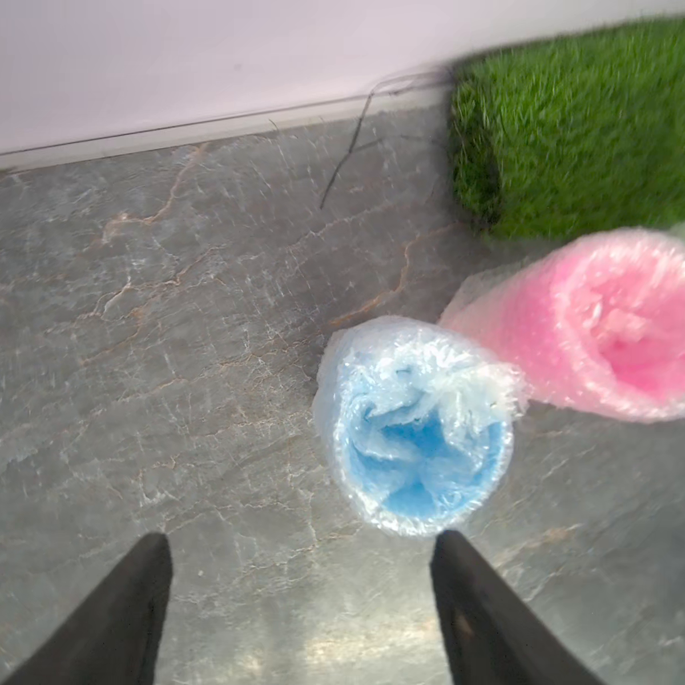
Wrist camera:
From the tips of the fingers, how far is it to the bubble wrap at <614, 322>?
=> 9.4 in.
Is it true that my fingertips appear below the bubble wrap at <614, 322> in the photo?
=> Yes.
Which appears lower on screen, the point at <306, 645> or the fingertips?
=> The point at <306, 645>.
